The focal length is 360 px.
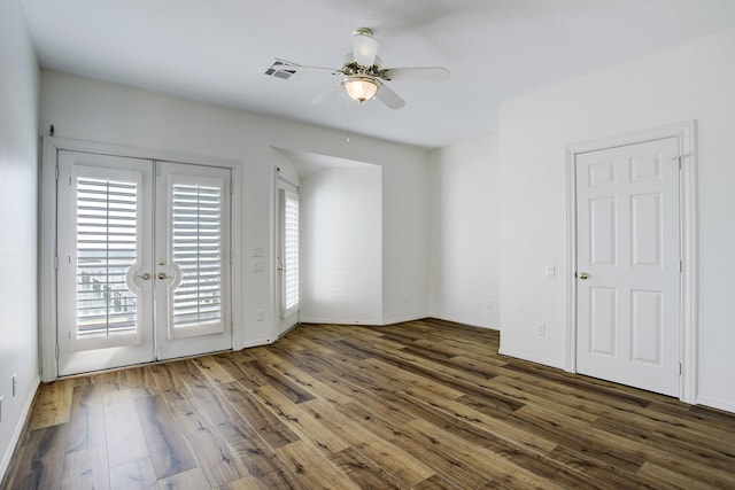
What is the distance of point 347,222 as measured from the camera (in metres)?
5.71

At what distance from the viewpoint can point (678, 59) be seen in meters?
2.92

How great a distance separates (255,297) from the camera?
14.4 feet

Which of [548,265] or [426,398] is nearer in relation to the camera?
[426,398]

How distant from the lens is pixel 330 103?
4094 millimetres

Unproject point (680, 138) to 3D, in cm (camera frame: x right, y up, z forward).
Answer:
(251, 86, 291)

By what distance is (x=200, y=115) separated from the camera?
13.2 feet

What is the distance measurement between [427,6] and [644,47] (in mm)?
1903

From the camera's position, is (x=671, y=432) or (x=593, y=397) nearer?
(x=671, y=432)

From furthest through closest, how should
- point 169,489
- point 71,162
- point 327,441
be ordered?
point 71,162
point 327,441
point 169,489

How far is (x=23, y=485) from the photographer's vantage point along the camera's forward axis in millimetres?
1868

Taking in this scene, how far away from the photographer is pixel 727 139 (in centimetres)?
271

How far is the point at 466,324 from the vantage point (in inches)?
224

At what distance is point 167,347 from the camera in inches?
151

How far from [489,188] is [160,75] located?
4.34 m

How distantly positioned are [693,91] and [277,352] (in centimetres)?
455

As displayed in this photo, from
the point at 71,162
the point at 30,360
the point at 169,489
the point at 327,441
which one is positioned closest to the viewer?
the point at 169,489

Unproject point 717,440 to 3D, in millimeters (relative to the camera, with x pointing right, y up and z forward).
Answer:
(2199, -1227, 2285)

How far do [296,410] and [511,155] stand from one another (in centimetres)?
337

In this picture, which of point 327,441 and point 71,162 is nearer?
point 327,441

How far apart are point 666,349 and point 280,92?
167 inches

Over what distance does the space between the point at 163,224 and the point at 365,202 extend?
285cm

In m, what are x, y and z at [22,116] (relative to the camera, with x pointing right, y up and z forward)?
(-2.39, 0.89, 2.52)
